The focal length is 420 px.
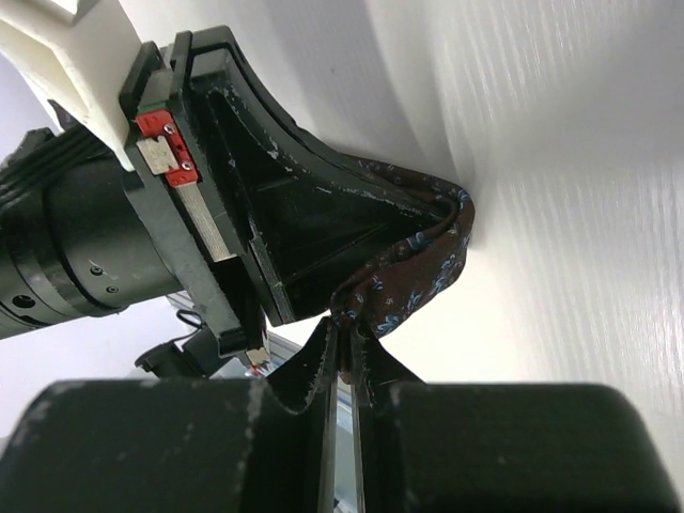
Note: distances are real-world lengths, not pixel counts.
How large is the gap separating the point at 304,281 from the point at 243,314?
2.9 centimetres

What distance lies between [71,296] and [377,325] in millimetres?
109

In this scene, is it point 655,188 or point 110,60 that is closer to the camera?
point 110,60

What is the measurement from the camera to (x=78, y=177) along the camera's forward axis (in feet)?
0.451

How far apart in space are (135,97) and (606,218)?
0.524 feet

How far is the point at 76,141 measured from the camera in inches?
5.42

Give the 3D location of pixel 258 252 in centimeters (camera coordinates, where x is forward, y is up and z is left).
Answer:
(14.6, -0.2, 3.1)

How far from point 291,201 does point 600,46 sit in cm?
10.7

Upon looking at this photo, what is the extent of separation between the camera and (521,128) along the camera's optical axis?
15.5 cm

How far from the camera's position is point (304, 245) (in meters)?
0.163

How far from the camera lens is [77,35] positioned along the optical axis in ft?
0.318

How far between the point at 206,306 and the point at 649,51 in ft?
0.501

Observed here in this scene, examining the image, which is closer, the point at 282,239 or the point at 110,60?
the point at 110,60

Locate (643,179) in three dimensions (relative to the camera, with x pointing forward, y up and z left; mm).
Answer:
(136, 22, -98)

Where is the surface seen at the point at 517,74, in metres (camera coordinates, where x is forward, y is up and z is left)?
(0.144, 0.060, -0.059)

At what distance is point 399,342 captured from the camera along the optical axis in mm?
323

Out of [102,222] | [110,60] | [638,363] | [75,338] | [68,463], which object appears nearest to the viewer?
[68,463]

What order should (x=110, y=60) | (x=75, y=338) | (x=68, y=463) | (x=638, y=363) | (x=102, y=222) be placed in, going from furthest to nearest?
1. (x=75, y=338)
2. (x=638, y=363)
3. (x=102, y=222)
4. (x=110, y=60)
5. (x=68, y=463)

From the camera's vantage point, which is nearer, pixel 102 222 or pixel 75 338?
pixel 102 222

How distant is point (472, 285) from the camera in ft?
0.739

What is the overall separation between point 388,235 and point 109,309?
0.111m

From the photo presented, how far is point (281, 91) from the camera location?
0.790ft

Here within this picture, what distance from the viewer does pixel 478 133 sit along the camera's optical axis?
0.552ft
